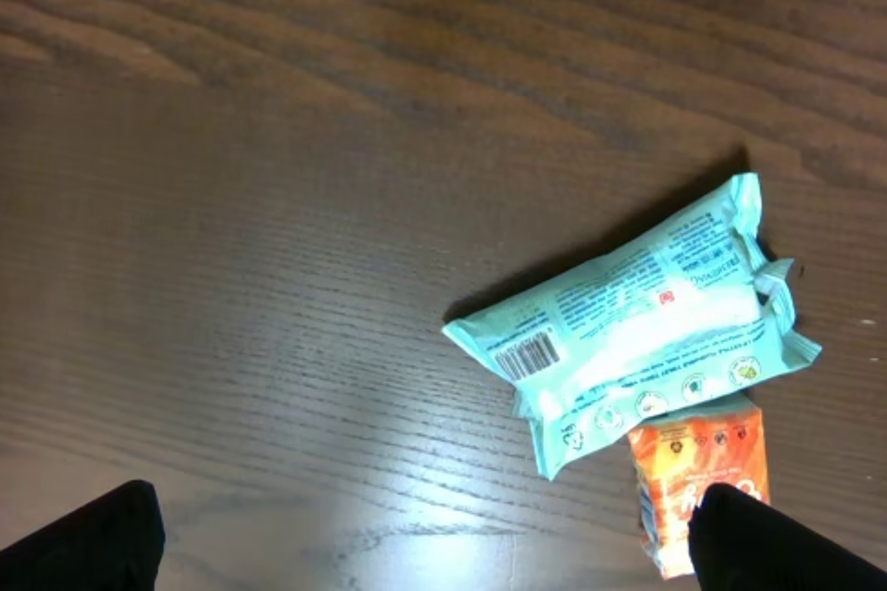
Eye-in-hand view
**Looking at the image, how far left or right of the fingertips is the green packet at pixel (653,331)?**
right by 0.091 metres

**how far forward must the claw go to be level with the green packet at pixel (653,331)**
0.131 metres

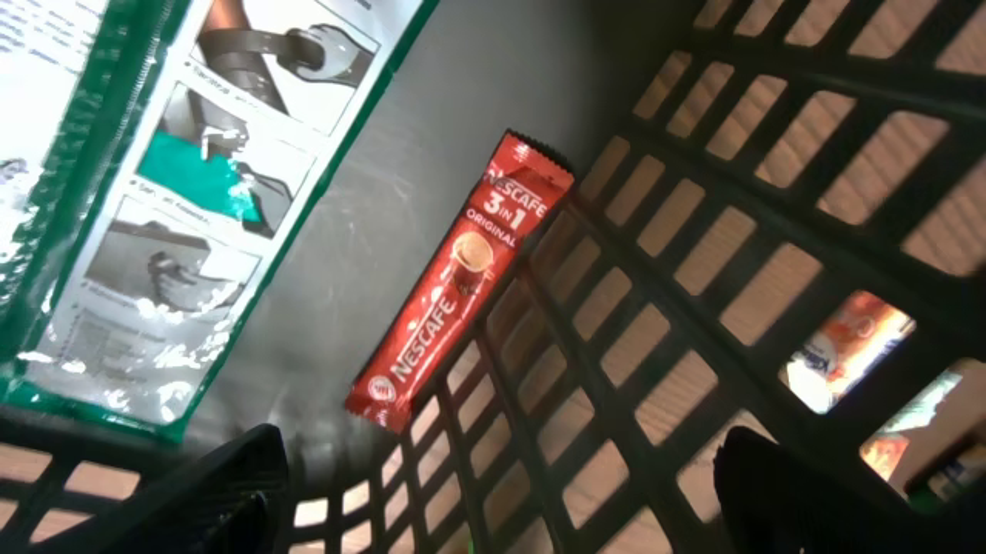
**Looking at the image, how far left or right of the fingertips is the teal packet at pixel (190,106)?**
left by 0.105 metres

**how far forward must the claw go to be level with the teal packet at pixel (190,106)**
0.108 metres

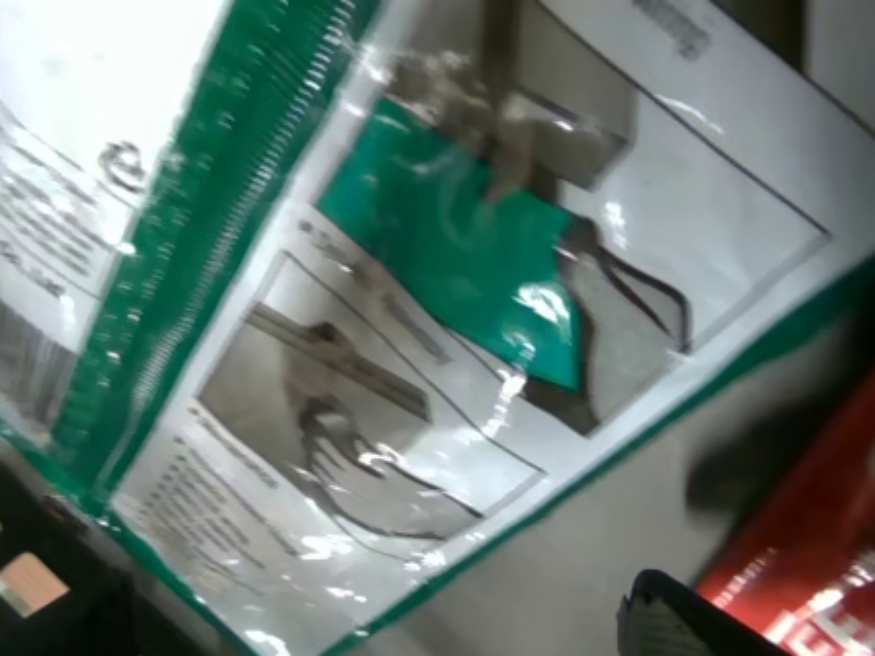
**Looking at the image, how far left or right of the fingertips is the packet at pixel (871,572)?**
right by 0.064 metres

